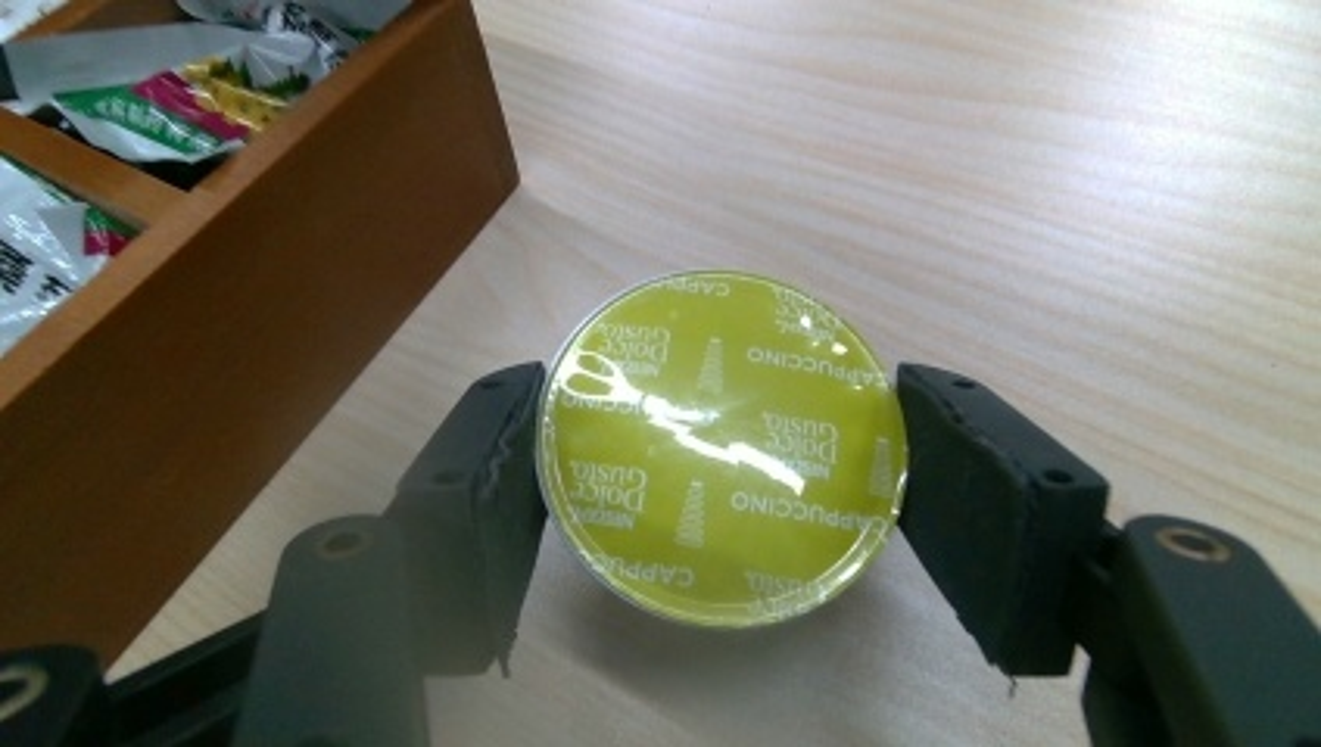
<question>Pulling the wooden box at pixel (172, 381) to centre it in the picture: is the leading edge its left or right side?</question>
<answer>Right</answer>
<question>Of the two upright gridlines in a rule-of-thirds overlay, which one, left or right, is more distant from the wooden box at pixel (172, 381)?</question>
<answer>Right</answer>
